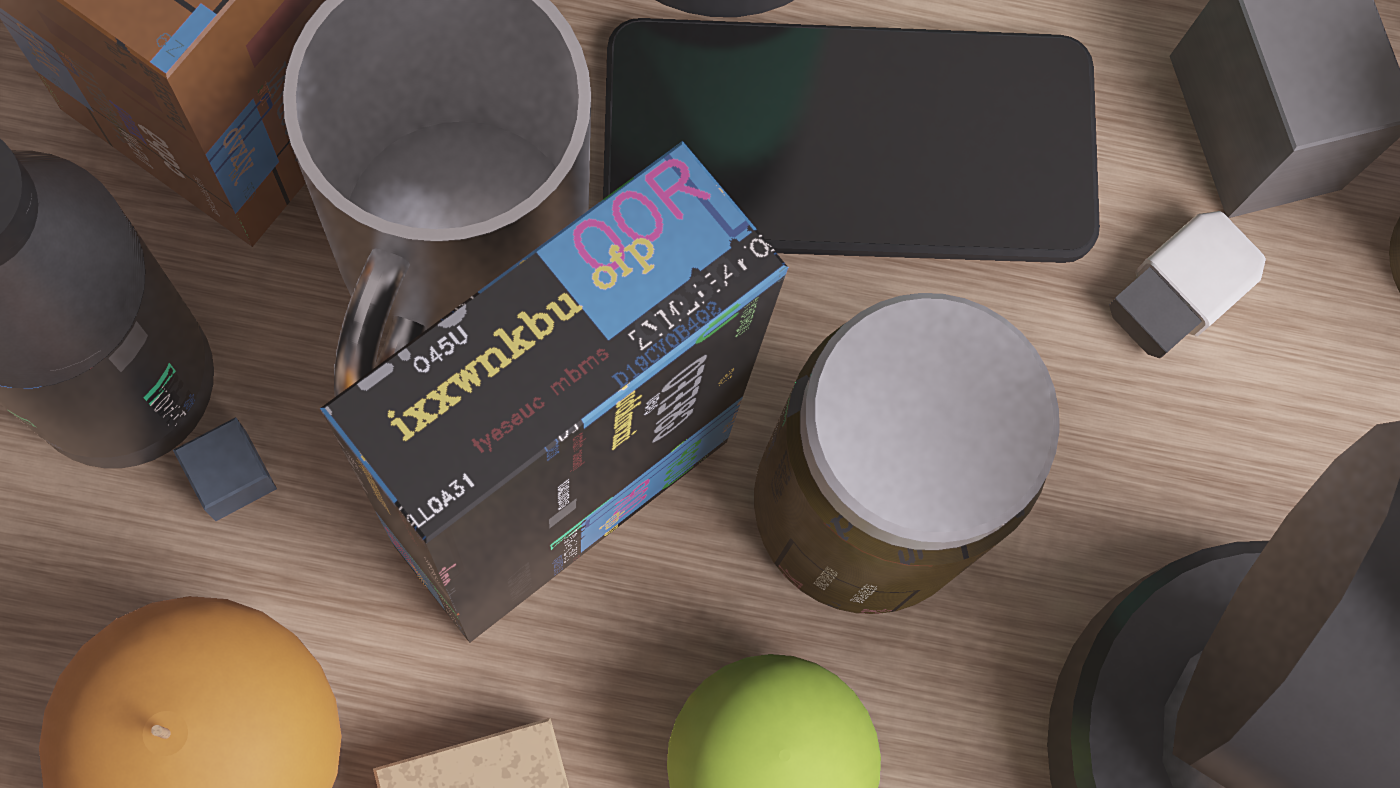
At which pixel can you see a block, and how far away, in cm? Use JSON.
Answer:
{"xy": [224, 469], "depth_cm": 53.9}

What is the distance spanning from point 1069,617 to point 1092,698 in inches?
1.73

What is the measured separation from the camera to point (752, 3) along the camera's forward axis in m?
0.594

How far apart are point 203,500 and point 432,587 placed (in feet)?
0.242

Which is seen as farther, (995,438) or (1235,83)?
(1235,83)

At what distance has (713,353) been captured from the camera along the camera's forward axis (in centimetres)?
43.1

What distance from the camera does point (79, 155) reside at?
0.578 meters

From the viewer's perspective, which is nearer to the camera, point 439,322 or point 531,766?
point 439,322

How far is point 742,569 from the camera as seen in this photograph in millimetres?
561

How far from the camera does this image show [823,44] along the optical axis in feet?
1.945

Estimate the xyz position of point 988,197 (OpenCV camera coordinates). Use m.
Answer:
(0.086, -0.059, 0.584)

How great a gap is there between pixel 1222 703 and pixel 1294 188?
22.5 cm

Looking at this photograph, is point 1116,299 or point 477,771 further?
point 1116,299

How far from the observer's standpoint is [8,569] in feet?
1.797

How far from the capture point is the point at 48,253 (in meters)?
0.433

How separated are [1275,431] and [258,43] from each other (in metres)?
0.312

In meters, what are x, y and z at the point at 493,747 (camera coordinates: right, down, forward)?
(-0.055, 0.094, 0.520)

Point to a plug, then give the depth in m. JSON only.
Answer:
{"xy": [1188, 283], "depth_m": 0.573}

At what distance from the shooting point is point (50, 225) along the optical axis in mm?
432
